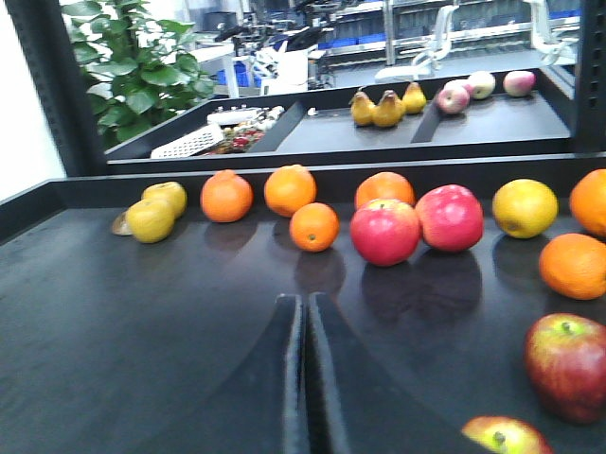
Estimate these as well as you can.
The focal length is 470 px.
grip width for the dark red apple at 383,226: 9.3 cm.
